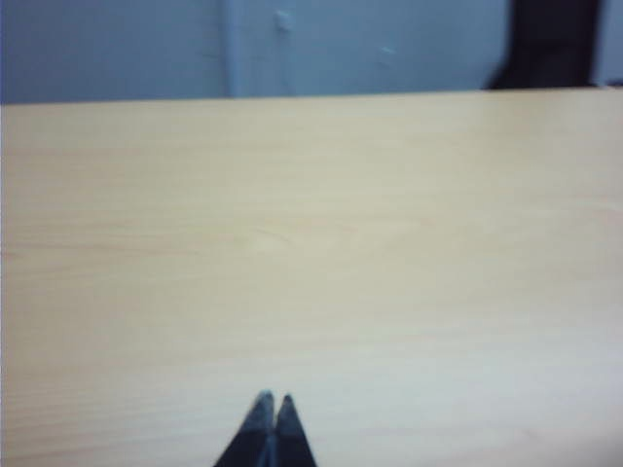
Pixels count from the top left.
The depth of the spot at (24, 22) is 1580 mm.
The straight-line distance between the spot at (22, 189) and the spot at (24, 22) is 1554 mm.
The spot at (438, 199) lies at roughly 430 mm from the camera.
The distance from the camera to the spot at (354, 36) is 1786 mm.
Checking the spot at (472, 251) against the spot at (543, 398), the one with less depth is the spot at (543, 398).
In the depth comparison of the spot at (22, 189) and the spot at (133, 84), the closer one is the spot at (22, 189).
distance from the spot at (133, 84) to the spot at (543, 398) is roughly 1876 mm
